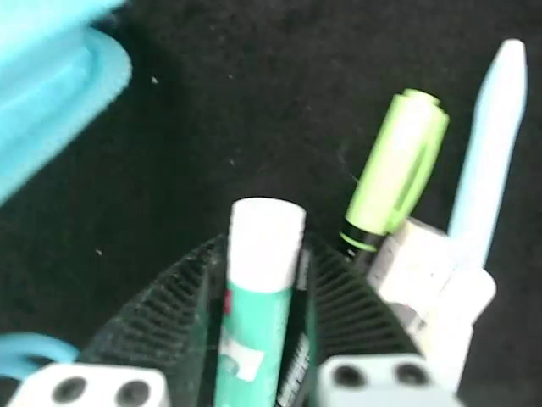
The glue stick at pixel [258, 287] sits 0.116 metres from the camera.
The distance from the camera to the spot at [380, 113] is 0.117 metres.
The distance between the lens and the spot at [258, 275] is 0.114 metres.
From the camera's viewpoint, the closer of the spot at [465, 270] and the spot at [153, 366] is the spot at [153, 366].
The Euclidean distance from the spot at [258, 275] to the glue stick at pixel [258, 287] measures 0.004 metres.
